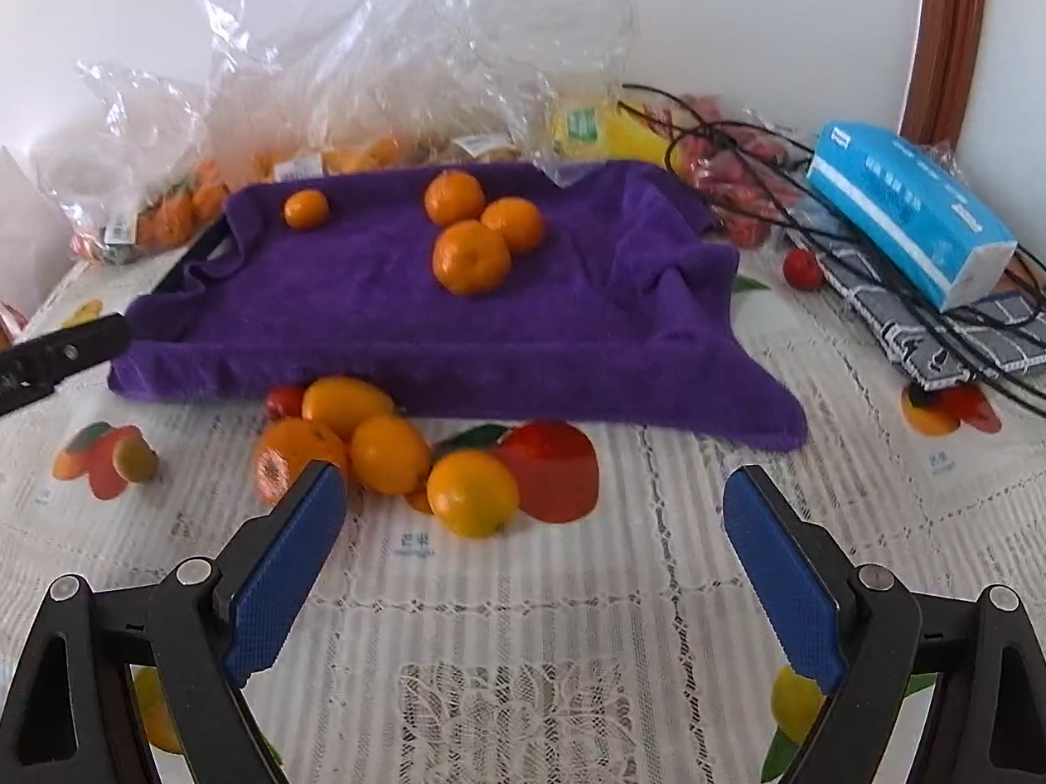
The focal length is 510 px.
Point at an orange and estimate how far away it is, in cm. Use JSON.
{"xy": [472, 260], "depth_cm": 27.6}
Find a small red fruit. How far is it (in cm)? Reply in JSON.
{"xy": [804, 271], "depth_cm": 28.9}
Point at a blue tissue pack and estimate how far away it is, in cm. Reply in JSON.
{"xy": [914, 211], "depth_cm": 25.4}
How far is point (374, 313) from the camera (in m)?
0.29
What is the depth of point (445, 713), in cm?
13.2
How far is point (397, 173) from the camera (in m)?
0.37
